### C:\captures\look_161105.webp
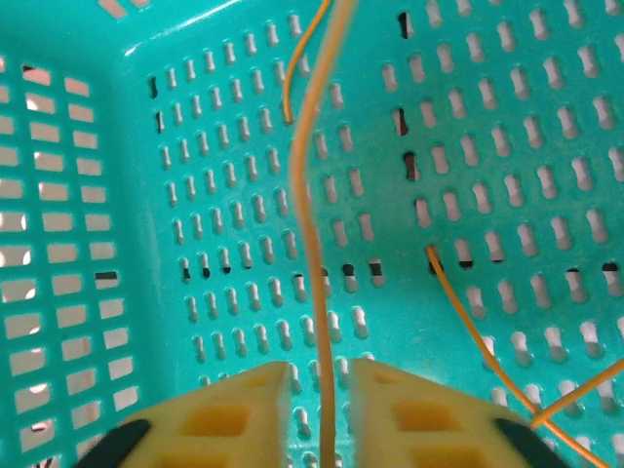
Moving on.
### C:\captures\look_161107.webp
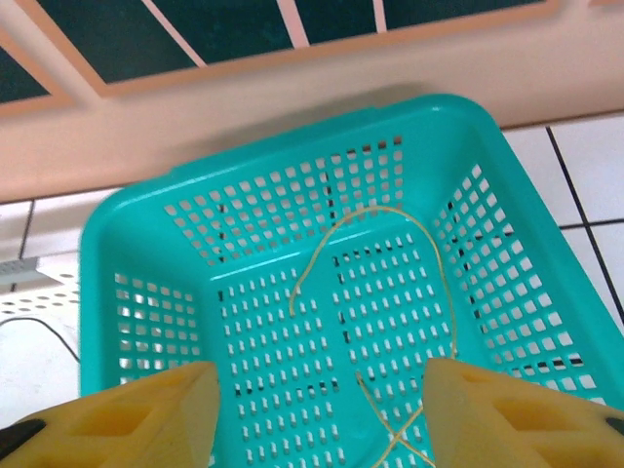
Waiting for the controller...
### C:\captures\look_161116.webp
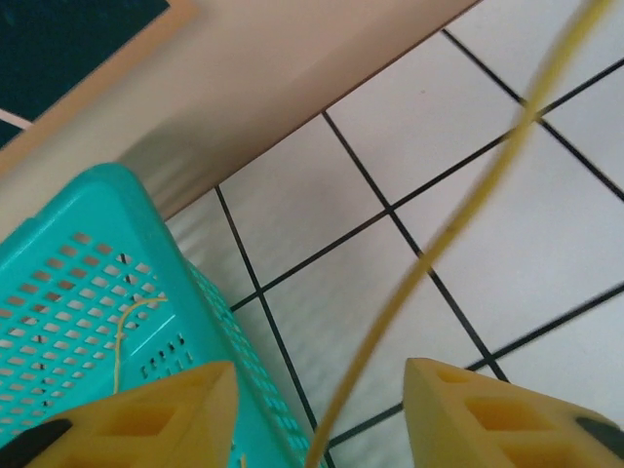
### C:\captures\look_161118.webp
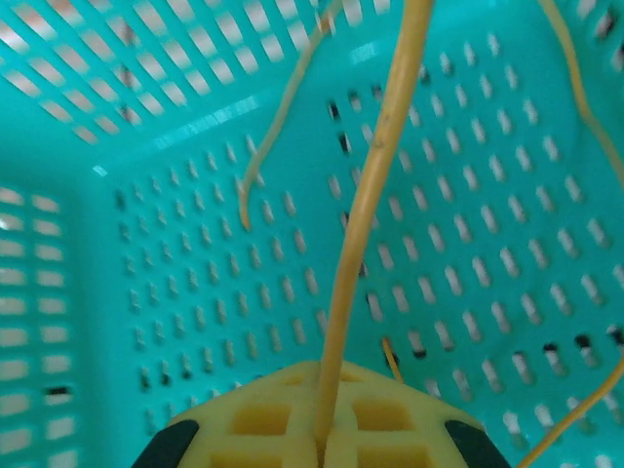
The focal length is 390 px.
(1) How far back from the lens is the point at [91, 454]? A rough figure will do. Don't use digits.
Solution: one hundred thirty-four millimetres
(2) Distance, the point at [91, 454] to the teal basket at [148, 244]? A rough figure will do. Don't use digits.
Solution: seventy-eight millimetres
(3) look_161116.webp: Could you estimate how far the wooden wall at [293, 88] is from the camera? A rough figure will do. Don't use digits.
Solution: two hundred seventy-six millimetres
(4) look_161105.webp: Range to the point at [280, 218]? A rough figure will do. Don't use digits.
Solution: one hundred thirty-eight millimetres
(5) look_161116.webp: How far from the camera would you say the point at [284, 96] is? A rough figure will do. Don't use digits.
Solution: two hundred seventy-eight millimetres
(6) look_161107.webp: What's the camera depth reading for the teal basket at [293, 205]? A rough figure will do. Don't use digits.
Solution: two hundred eighty millimetres
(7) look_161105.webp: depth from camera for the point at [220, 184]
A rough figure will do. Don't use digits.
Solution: one hundred forty-six millimetres
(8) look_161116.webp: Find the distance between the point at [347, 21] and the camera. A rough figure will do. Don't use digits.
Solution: two hundred fifty-one millimetres
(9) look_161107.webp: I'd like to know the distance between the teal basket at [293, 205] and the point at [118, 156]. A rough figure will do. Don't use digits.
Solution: one hundred eighty-six millimetres
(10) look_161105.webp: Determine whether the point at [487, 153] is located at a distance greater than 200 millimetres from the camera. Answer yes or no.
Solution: no
